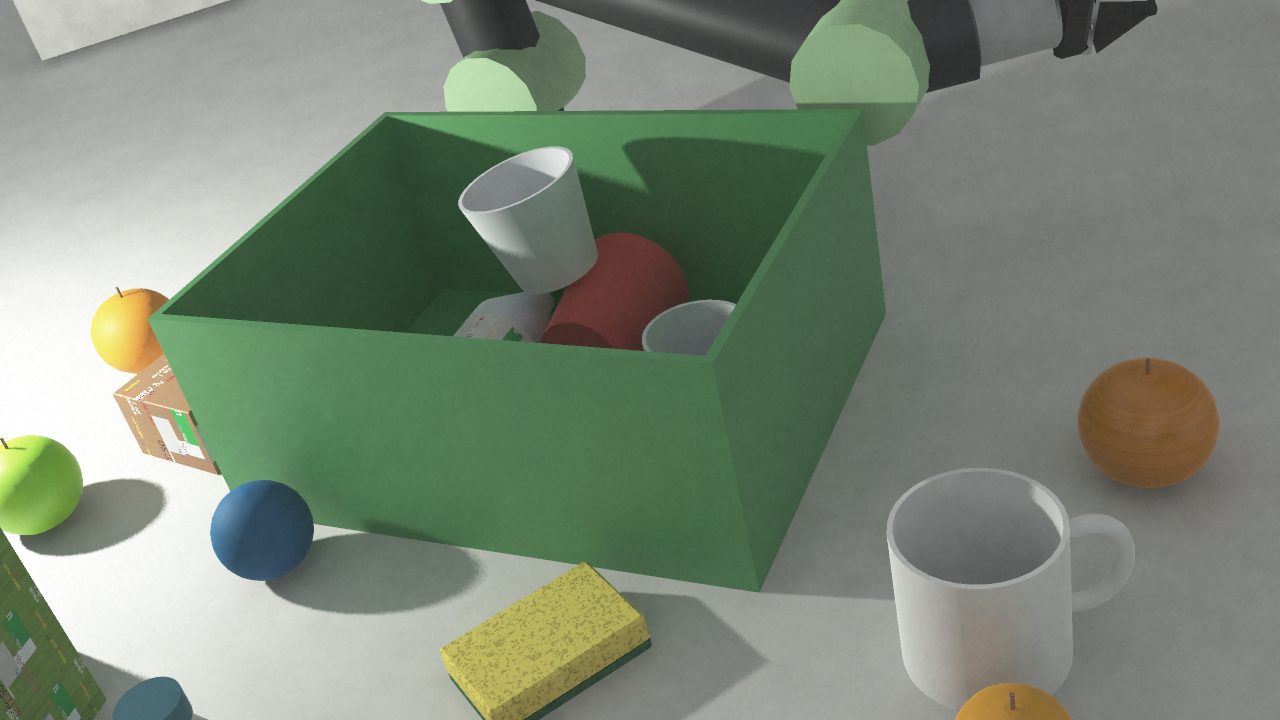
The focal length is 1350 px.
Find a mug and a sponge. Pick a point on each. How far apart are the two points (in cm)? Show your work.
Mug: pixel (990, 548), depth ≈ 75.4 cm
Sponge: pixel (546, 647), depth ≈ 77.3 cm
Offset across the image ≈ 25.5 cm
Depth offset = 77.3 - 75.4 = 1.9 cm
Total distance = √(offset across the image² + depth offset²) = √(25.5² + 1.9²) = 25.6 cm
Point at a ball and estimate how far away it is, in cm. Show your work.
Pixel: (262, 530)
Opposite edges: (225, 566), (297, 494)
Span in the image = √((297 - 225)² + (566 - 494)²) = 102 px
Actual span ≈ 6.4 cm
Distance = focal length · actual span / span in the image = 1350 · 6.4 / 102 = 84.7 cm
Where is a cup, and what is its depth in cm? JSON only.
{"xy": [618, 295], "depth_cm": 97.2}
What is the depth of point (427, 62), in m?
1.670
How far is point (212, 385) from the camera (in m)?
0.903
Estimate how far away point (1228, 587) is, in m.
0.744
